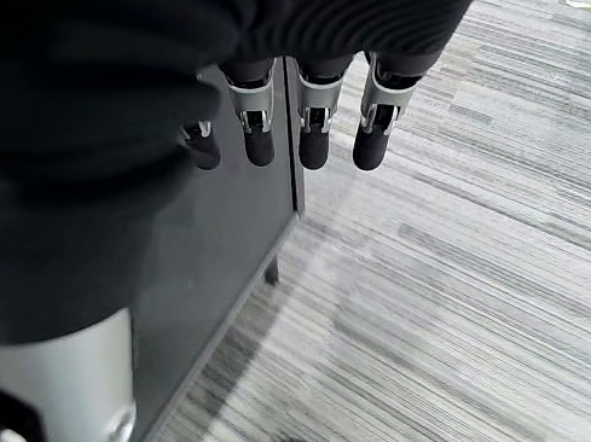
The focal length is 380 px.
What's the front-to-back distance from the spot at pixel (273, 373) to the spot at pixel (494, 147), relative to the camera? about 17.3 centimetres
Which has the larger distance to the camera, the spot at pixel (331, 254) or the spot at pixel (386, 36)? the spot at pixel (331, 254)
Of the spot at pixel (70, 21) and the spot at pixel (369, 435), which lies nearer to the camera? the spot at pixel (70, 21)
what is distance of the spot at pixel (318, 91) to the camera about 15.0 centimetres
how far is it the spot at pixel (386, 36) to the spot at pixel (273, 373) about 57.7 centimetres
